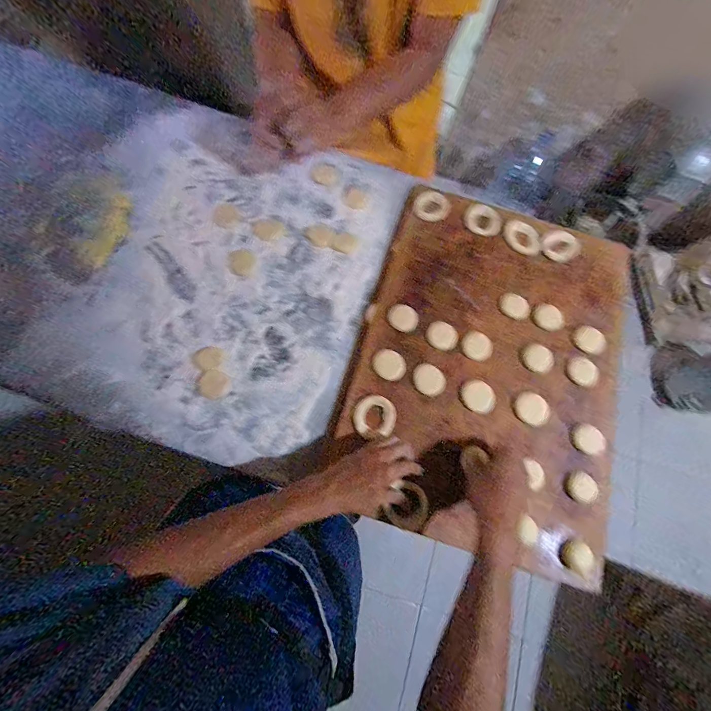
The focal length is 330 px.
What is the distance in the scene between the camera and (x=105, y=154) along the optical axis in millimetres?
590

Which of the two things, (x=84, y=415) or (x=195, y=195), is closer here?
(x=84, y=415)

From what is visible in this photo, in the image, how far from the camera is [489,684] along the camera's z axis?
33.0 centimetres

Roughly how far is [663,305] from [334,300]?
190.1 cm

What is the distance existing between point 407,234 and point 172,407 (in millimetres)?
497

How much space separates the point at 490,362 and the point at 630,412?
1588 mm

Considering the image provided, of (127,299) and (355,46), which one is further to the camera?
(355,46)

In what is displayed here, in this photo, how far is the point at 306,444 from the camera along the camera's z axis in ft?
1.72

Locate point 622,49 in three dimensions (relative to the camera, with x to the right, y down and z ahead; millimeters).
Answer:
(1018, -1167, 1269)

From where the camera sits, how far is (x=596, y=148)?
4.664ft

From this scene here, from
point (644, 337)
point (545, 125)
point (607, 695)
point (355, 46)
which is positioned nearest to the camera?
point (607, 695)

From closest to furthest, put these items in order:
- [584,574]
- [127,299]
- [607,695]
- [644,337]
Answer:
[607,695] < [584,574] < [127,299] < [644,337]

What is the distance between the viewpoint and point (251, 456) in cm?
51.3

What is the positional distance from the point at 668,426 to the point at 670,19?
1592 mm

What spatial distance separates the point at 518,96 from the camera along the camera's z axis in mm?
1474

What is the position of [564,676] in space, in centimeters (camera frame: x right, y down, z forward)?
(26.6, 40.8, 42.4)

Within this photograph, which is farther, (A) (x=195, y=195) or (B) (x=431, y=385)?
(A) (x=195, y=195)

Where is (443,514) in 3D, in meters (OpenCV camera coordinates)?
(0.127, 0.228, 0.476)

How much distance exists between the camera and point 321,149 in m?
0.66

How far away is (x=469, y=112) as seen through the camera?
158.1 cm

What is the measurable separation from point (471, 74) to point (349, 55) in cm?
121.6

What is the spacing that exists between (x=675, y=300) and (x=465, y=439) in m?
1.82

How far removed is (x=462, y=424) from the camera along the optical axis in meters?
0.52
